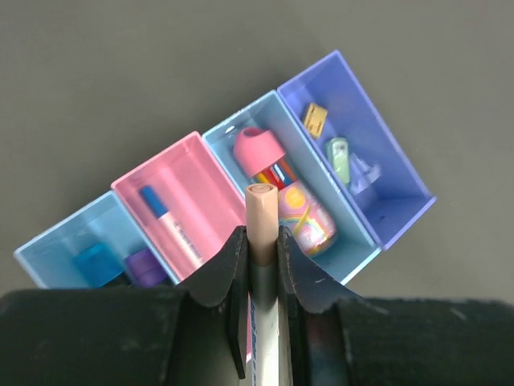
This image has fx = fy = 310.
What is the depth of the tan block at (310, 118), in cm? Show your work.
Physical size ≈ 2.4 cm
Edges: (303, 116), (323, 124)
Size in pixels = sqrt((323 - 303)^2 + (124 - 116)^2) = 22 px
Depth = focal length * physical size / size in pixels = 310 * 2.4 / 22 = 33.8 cm
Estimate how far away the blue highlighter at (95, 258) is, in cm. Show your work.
Physical size ≈ 3.4 cm
Edges: (87, 247), (110, 281)
Size in pixels = sqrt((110 - 87)^2 + (281 - 247)^2) = 41 px
Depth = focal length * physical size / size in pixels = 310 * 3.4 / 41 = 25.7 cm
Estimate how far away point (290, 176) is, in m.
0.293
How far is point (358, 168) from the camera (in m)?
0.353
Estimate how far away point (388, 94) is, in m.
0.375
